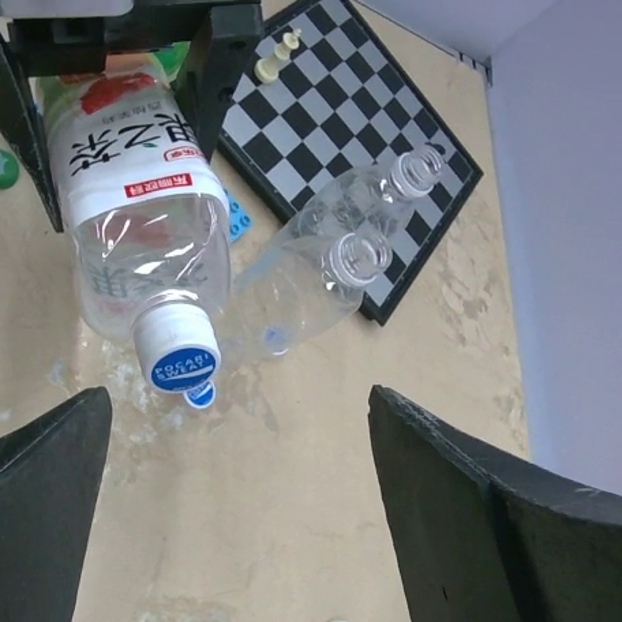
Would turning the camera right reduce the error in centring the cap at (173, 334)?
No.
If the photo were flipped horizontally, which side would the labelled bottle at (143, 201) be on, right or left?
Right.
